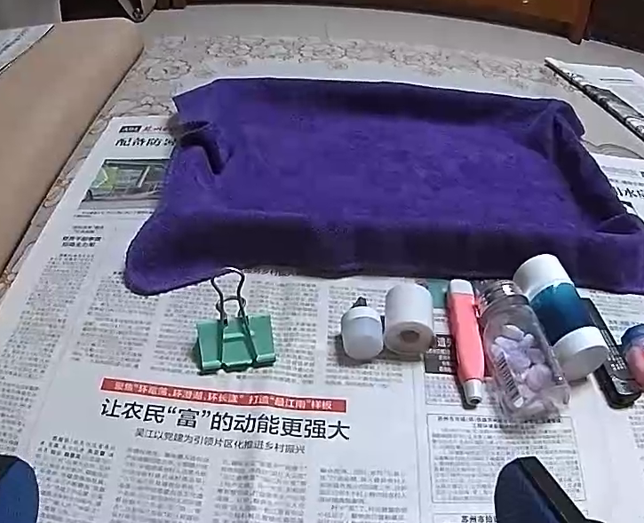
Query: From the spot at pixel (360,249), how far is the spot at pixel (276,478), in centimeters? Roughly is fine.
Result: I'd say 15 cm.
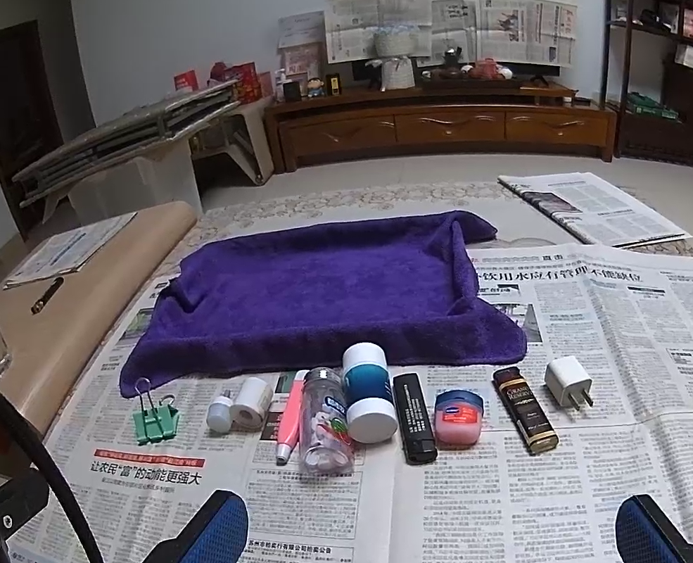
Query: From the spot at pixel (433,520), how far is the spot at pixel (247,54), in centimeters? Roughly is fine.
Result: I'd say 275 cm.
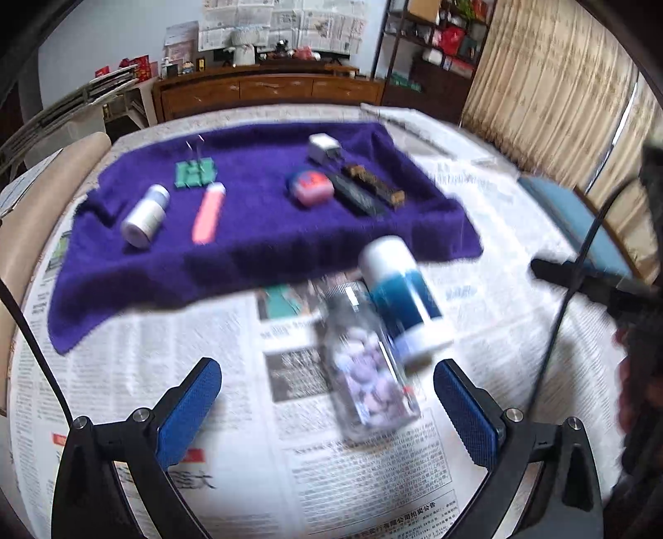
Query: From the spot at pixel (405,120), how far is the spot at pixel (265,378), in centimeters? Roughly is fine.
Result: I'd say 56 cm.
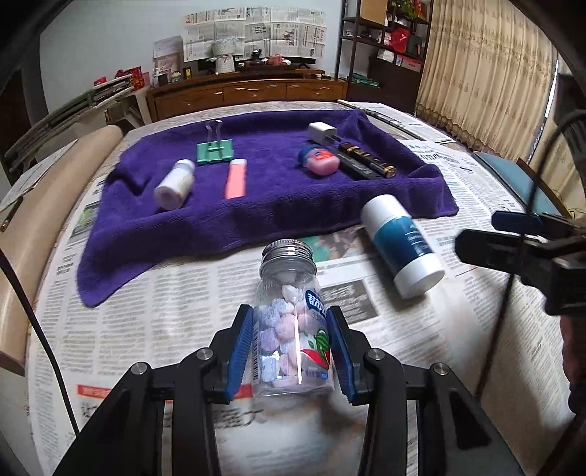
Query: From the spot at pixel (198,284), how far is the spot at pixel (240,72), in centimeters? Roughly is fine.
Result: I'd say 203 cm.
